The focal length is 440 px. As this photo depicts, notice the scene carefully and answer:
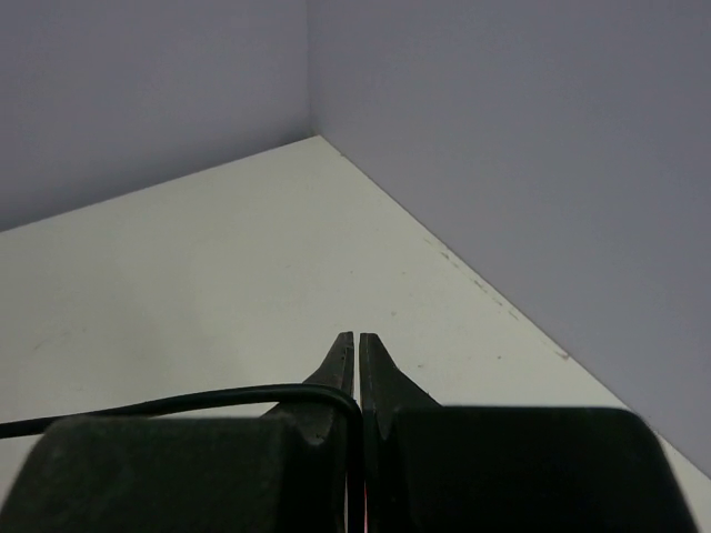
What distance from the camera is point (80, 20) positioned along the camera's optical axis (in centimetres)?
61.6

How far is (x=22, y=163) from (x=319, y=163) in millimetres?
488

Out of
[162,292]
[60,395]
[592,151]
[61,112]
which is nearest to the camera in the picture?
[592,151]

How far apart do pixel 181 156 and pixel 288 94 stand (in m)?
0.24

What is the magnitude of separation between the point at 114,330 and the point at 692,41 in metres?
0.69

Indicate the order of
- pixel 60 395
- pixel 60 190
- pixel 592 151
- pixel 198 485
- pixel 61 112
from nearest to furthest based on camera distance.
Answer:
pixel 198 485, pixel 592 151, pixel 60 395, pixel 61 112, pixel 60 190

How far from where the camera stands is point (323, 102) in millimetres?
872

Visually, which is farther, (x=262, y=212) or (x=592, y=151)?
(x=262, y=212)

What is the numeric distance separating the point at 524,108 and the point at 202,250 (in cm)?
50.0

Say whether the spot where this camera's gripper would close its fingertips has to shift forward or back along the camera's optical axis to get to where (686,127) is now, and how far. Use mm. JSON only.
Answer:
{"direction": "forward", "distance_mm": 233}

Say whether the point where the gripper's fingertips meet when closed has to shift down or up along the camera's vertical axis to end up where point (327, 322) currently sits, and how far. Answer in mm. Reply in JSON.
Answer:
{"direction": "down", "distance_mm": 50}

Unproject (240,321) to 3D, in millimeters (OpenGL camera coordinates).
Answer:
(-165, -71, -599)

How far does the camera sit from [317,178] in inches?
32.63

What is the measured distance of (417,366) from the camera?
567 millimetres

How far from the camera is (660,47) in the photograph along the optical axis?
0.38 m

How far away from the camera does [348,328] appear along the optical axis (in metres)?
0.60

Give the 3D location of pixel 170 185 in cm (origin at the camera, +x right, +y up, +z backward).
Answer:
(-34.5, 15.2, -78.8)

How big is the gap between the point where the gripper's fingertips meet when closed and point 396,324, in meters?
0.47

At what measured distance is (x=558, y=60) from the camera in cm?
45.2

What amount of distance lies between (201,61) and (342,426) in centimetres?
82.0

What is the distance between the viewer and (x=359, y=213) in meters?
0.76

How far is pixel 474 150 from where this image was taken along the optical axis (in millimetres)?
594

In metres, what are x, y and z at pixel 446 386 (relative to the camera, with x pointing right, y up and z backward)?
(0.107, -0.148, -0.549)

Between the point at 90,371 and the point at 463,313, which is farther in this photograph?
the point at 463,313

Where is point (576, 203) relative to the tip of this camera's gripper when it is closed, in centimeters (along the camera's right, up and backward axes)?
(24.8, 9.9, -34.9)

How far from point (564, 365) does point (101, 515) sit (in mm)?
630

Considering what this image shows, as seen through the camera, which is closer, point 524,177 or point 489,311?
point 524,177
